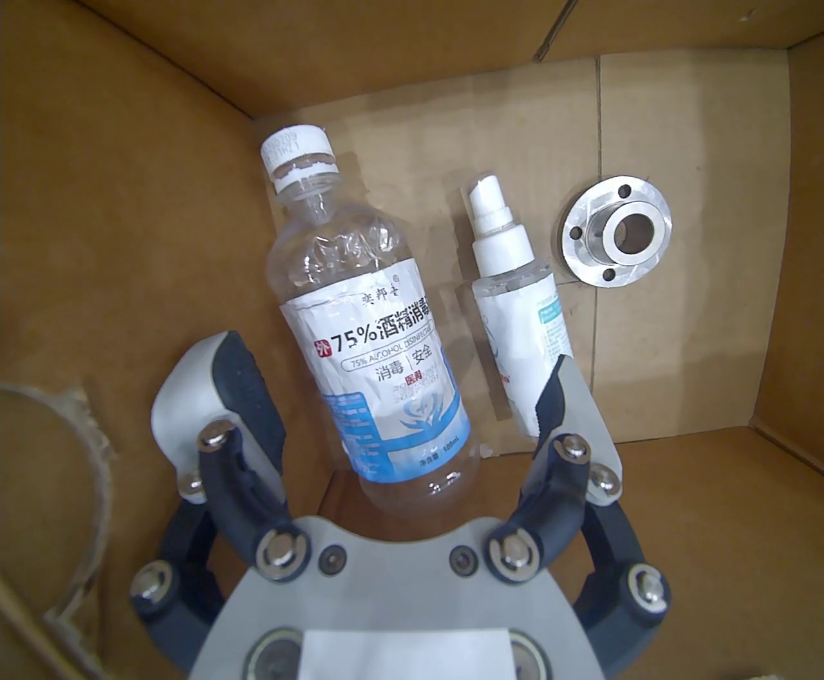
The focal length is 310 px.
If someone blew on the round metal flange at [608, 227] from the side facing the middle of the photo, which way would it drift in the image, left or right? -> Right.
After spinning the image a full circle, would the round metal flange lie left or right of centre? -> Right.
